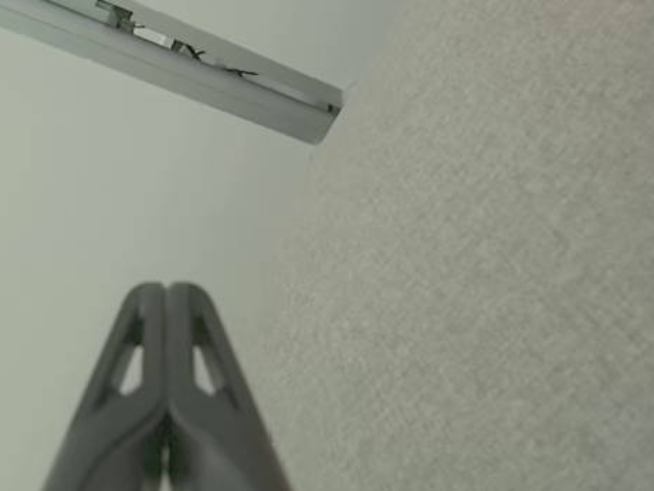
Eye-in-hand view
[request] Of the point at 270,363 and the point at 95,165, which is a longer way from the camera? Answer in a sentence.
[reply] It's the point at 95,165.
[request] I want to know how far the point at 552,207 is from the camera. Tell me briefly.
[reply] Roughly 22.6 centimetres.
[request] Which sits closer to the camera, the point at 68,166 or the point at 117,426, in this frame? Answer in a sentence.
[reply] The point at 117,426 is nearer the lens.
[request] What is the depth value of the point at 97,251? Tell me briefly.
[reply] 73.6 centimetres, roughly.
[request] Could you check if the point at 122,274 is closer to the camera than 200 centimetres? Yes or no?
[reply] yes
